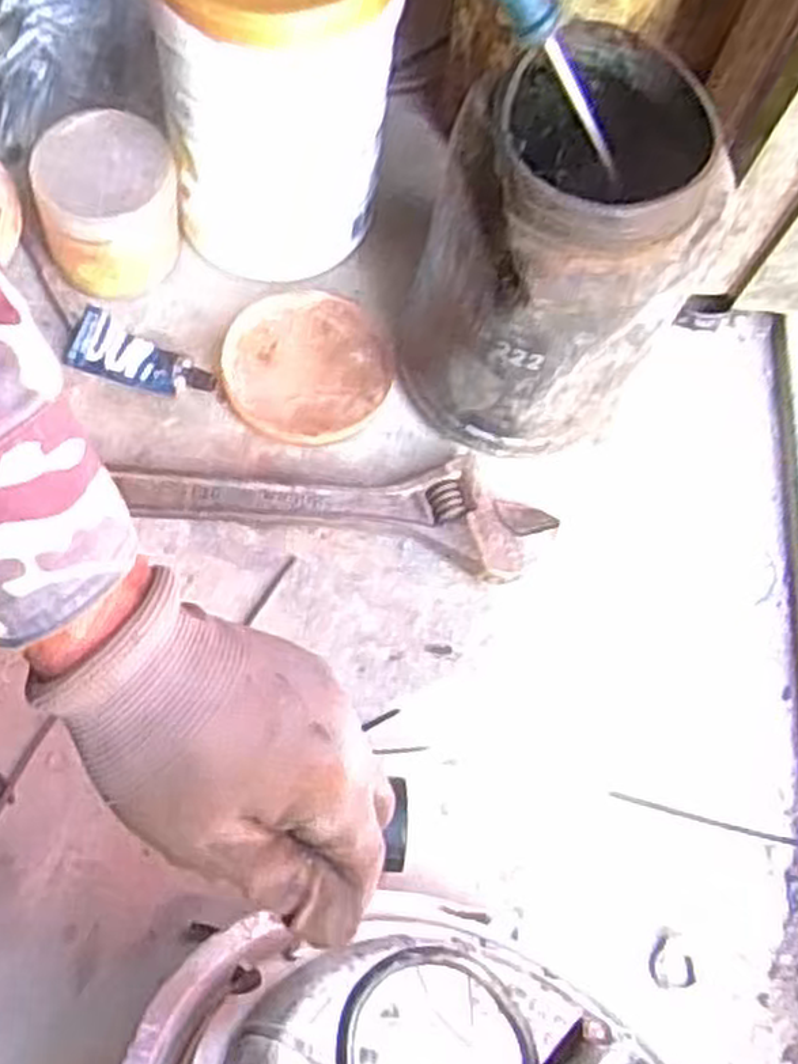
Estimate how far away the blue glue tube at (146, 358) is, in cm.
59.2
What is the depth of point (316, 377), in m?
0.591
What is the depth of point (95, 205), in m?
0.563
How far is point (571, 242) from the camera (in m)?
0.449
